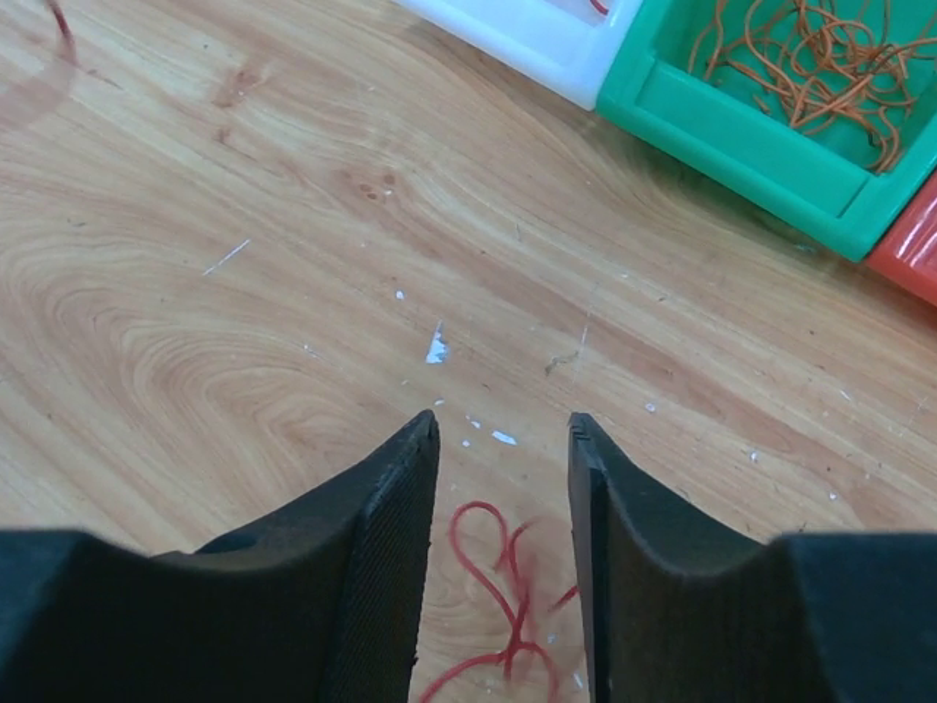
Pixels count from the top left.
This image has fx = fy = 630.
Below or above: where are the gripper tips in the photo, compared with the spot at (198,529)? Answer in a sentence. In the photo, the gripper tips are above the spot at (198,529).
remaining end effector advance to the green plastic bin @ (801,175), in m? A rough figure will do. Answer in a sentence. The fingertips would come level with the green plastic bin @ (801,175) after a forward move of 0.12 m.
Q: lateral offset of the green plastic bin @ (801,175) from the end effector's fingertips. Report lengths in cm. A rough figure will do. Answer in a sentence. Seen from the wrist camera, the green plastic bin @ (801,175) is offset from the fingertips by 11 cm to the right.
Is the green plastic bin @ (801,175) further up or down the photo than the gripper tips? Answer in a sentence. In the photo, the green plastic bin @ (801,175) appears further up.
